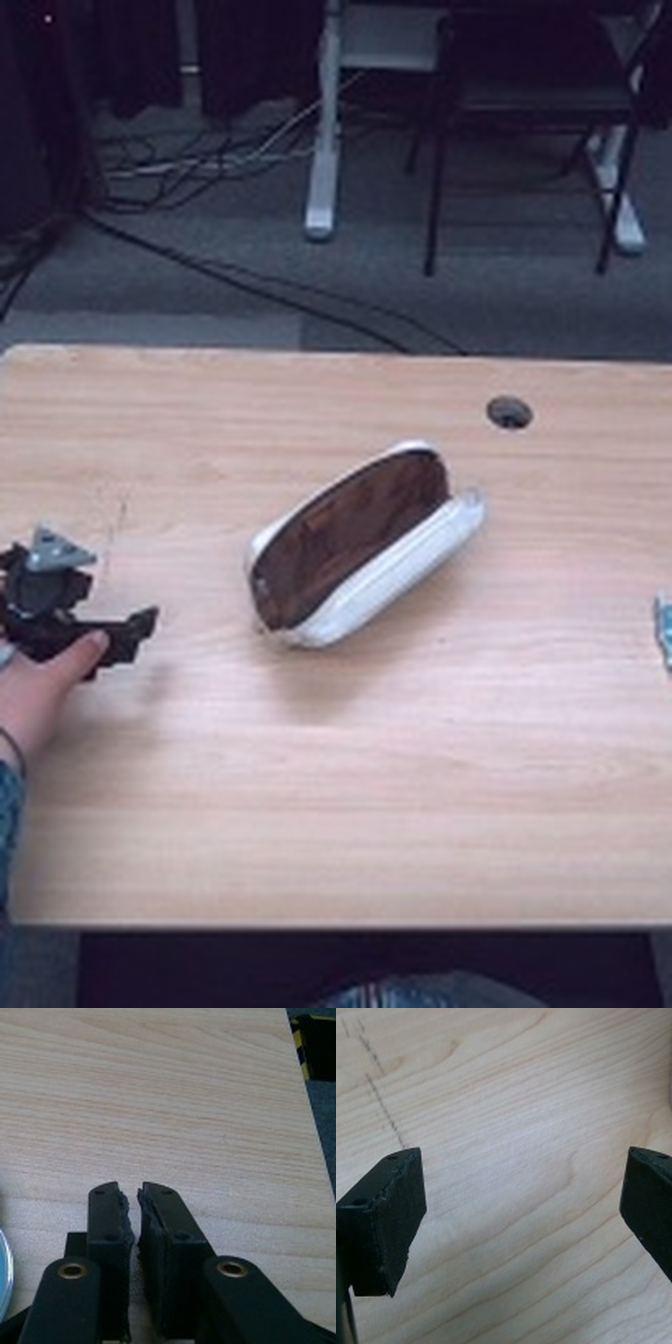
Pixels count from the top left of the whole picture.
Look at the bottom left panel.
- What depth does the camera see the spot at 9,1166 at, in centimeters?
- 12.3cm
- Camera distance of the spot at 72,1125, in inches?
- 5.5in
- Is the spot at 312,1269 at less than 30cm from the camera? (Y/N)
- Y
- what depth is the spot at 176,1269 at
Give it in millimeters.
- 74mm
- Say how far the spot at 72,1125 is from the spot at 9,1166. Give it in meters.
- 0.030m
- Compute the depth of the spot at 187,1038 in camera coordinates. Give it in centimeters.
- 18.1cm
